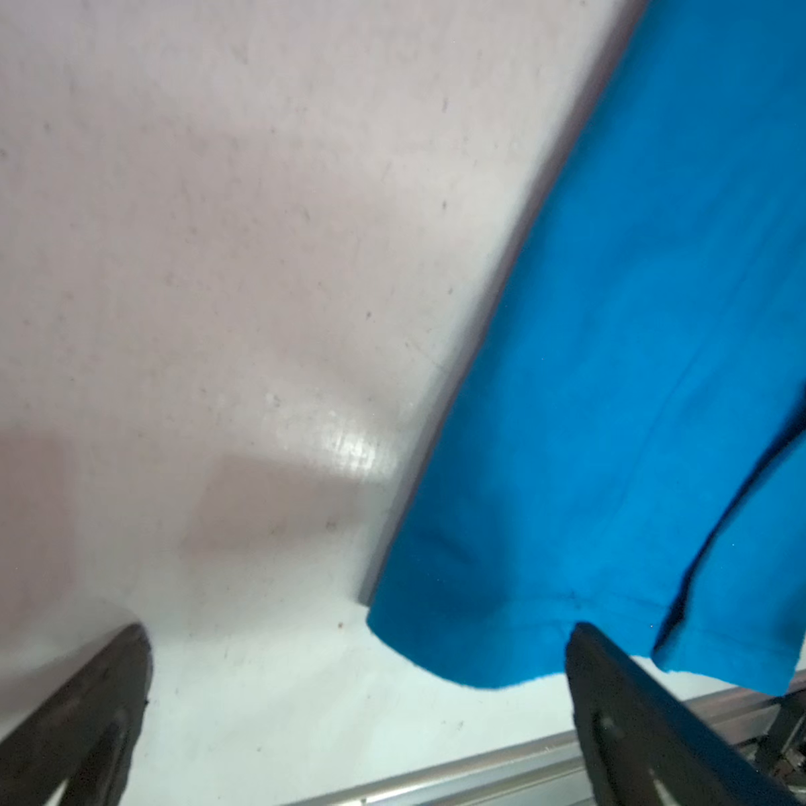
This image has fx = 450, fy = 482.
Looking at the image, how far left or right of the fingertips is the blue cloth at <727, 278>?
[a] right 10 cm [b] left 10 cm

a

Seen from my wrist camera, is the blue cloth at <727, 278> above or below my line, and how far?
[a] down 6 cm [b] up 6 cm

b

the depth at the blue cloth at <727, 278>?
[a] 7 cm [b] 12 cm [c] 19 cm

b

